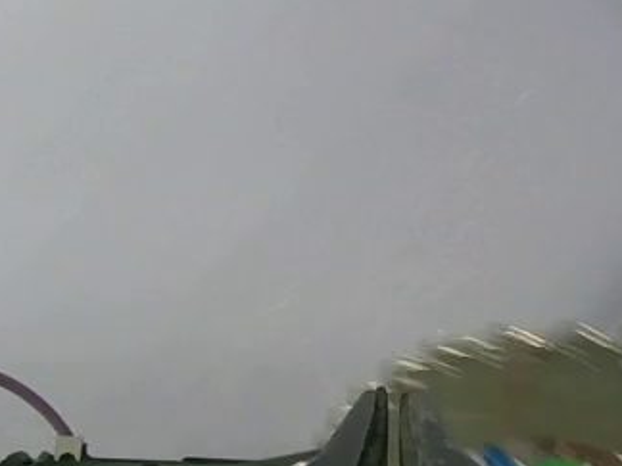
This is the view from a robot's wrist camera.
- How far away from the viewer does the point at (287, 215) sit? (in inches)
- 32.8 in
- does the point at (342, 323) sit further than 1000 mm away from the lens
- no
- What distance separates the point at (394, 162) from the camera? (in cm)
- 85.2 cm
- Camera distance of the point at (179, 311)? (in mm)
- 817 mm
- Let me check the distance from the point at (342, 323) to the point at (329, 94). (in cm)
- 25.2 cm
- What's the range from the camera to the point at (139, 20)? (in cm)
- 78.2 cm
